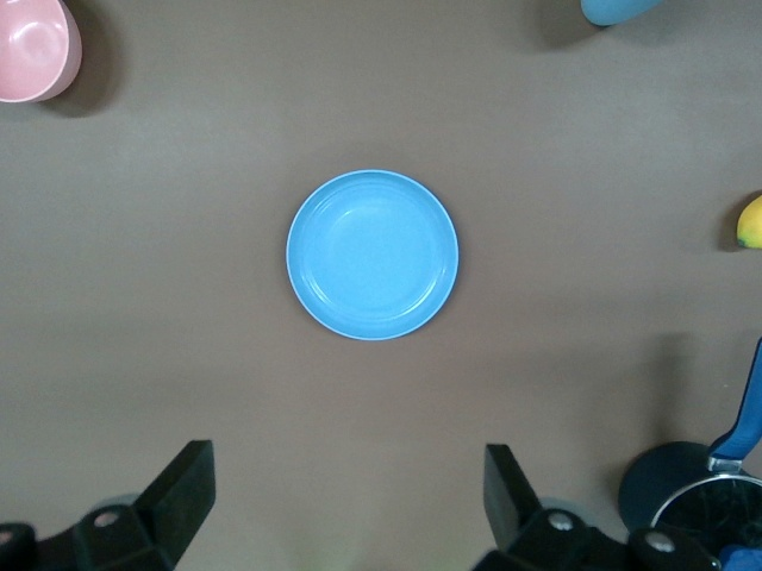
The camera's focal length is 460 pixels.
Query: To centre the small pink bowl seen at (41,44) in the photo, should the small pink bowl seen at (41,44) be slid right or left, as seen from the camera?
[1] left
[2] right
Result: 2
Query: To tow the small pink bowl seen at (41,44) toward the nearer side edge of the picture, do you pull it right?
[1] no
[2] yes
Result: 1
